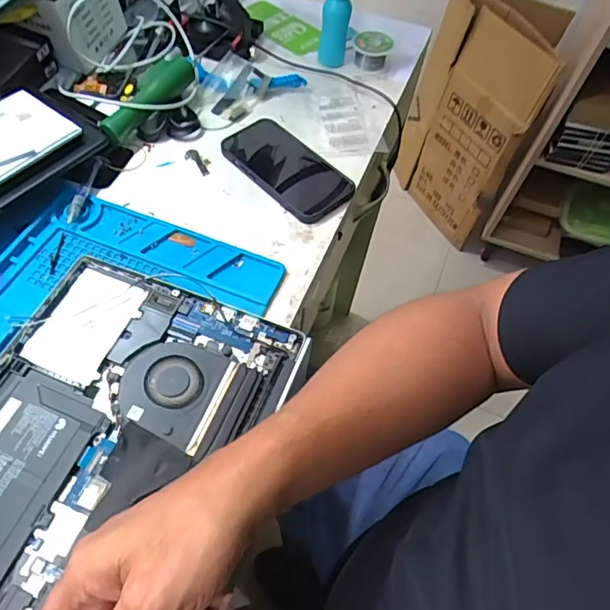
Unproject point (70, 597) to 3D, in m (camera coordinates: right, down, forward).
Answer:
(-0.122, 0.152, 0.247)

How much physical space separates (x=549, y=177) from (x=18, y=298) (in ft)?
3.798

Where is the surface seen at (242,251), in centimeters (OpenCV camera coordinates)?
(-6.1, -5.2, 48.2)

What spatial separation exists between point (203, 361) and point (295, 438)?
0.142 metres

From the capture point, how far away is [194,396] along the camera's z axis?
388mm

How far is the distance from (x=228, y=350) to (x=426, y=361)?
0.162 meters

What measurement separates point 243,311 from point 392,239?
1121 millimetres

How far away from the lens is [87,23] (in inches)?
24.33

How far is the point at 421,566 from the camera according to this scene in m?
0.284

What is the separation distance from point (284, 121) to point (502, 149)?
2.582ft

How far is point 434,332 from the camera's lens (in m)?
0.358

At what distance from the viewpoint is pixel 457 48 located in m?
1.150

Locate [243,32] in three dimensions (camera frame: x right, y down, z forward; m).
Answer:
(-0.081, -0.352, 0.650)

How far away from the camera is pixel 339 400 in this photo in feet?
1.035

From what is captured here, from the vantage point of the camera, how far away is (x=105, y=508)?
0.334 m

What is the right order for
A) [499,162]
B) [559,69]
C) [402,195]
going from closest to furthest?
1. [559,69]
2. [499,162]
3. [402,195]

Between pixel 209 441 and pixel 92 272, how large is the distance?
0.203m

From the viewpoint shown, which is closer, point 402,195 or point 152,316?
point 152,316

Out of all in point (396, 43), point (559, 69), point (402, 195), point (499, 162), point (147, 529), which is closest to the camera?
point (147, 529)

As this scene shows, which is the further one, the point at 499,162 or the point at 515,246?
the point at 515,246

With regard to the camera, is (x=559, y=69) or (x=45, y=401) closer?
(x=45, y=401)

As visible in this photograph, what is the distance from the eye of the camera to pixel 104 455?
35.7cm

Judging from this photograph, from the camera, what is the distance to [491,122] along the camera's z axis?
1.180m
